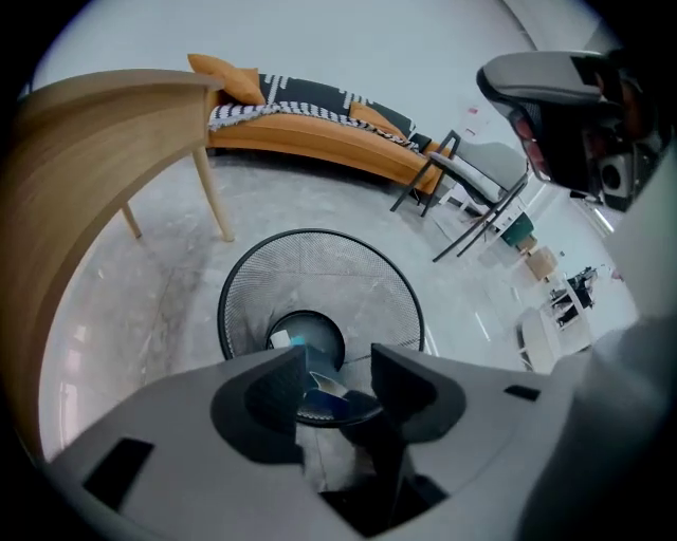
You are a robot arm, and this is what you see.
Question: Of the two, the spot at pixel [428, 282] and the spot at pixel [363, 189], which one is farther back?
Answer: spot at pixel [363, 189]

Question: How far away does the spot at pixel [211, 247] sit from the point where this was shot? In m, please.
Answer: 0.437

Question: Is it more than 0.5 m from the camera to the spot at pixel [372, 222]? True or false?
Answer: True

